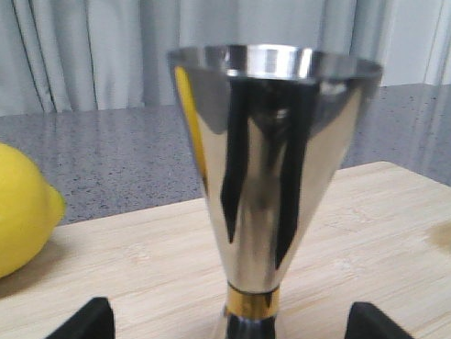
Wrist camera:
To get the lemon sliding toward the jigger, which side of it do I hit, right or left, camera view?
left
Plotting raw top-origin pixel (x, y) centers on a standard y-up chart, which point sits nearer the chart's bottom, the jigger or the lemon?
the jigger
To move the lemon toward the frame edge it is already nearest, should the wrist yaw left or right?
right
Treating the picture as a map oriented with north at the top, which is further south: the lemon or the jigger?
the lemon
